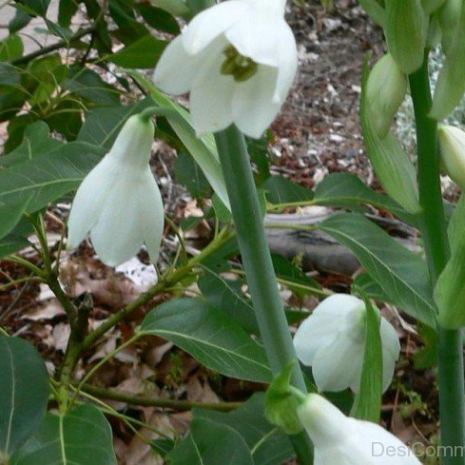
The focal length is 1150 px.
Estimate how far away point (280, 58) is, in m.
0.295
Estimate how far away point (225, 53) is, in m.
0.323
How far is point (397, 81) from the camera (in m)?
0.343
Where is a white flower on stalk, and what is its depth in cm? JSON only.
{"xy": [234, 62], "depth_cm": 32.2}
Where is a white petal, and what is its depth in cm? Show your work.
Position in the image: (89, 202)
Endpoints: (69, 246), (108, 157)
Span in pixels = √((108 − 69)² + (246 − 157)²) = 97 px
True span ≈ 2.9 cm
Depth = focal length × true span / span in pixels = 1150 × 2.9 / 97 = 34.4 cm
